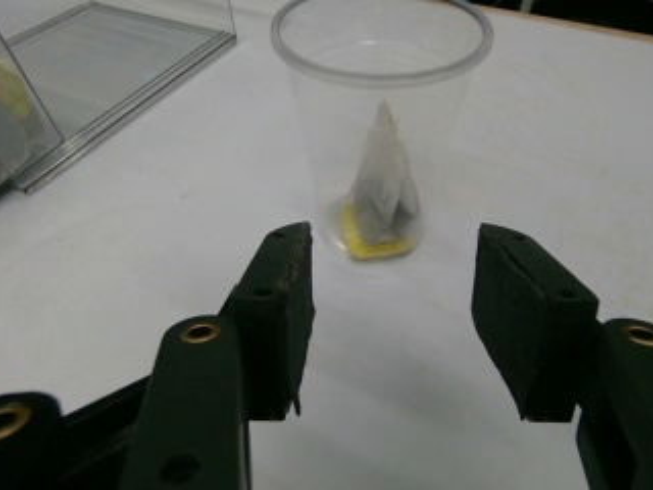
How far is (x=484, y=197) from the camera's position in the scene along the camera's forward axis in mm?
221

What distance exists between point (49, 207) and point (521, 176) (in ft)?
0.79

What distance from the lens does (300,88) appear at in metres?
0.14

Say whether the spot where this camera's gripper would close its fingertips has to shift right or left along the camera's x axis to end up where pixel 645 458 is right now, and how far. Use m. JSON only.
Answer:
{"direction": "right", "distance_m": 0.020}

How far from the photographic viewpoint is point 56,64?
320 mm

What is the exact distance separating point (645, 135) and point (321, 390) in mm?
241

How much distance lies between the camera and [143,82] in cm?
29.4

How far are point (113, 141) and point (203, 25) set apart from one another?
0.14m

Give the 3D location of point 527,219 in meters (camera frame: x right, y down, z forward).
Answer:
(0.098, -0.012, 0.210)

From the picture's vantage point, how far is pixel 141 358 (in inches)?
6.85

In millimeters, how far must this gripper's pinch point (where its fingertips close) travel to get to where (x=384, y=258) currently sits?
88

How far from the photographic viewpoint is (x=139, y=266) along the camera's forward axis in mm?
202

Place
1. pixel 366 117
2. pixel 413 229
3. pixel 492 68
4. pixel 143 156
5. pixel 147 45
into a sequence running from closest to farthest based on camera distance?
pixel 366 117
pixel 413 229
pixel 143 156
pixel 492 68
pixel 147 45

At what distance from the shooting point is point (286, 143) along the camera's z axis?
10.04 inches

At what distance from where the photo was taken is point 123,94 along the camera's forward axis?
0.939 feet

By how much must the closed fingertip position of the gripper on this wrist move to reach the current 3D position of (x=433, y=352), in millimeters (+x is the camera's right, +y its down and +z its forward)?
(24, 35, 57)

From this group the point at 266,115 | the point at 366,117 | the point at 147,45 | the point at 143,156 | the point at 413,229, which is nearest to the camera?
the point at 366,117

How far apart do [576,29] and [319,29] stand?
28.5cm

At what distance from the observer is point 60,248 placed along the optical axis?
0.21 metres

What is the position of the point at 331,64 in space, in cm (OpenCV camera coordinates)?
(0.2, -6.7, 16.4)

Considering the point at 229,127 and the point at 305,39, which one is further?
the point at 229,127

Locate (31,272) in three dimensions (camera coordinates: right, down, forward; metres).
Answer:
(-0.129, 0.012, 0.203)

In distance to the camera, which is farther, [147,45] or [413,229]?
[147,45]

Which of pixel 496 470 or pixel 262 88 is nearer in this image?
pixel 496 470

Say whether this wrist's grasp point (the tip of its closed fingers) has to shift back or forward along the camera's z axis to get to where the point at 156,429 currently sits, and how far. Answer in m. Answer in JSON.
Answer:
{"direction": "back", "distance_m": 0.060}

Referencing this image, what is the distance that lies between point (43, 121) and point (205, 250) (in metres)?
0.11
